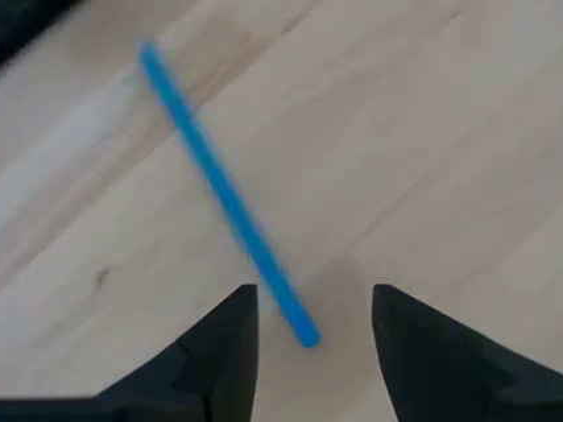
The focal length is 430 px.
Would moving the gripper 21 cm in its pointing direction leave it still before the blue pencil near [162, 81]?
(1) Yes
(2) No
(2)
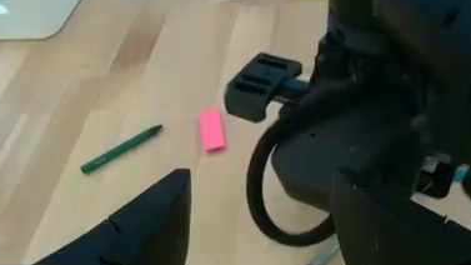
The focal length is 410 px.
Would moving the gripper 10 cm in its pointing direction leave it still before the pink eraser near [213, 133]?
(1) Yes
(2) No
(1)
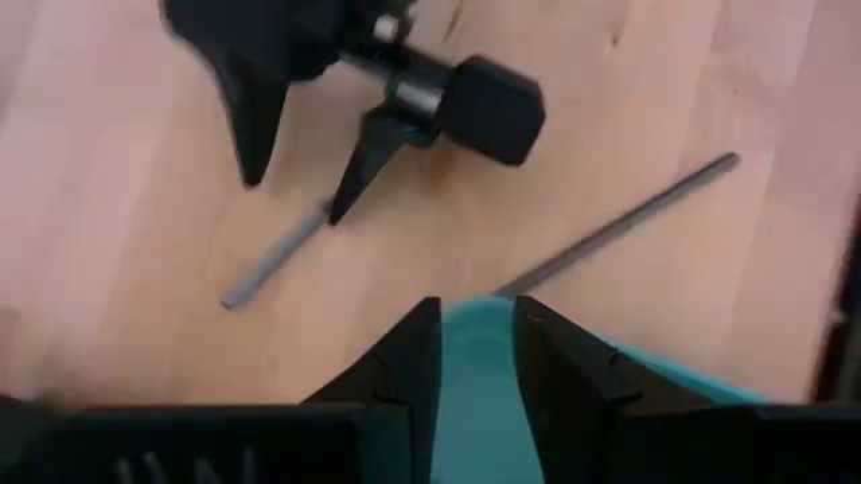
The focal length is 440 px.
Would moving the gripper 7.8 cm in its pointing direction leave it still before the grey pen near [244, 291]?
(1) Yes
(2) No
(1)
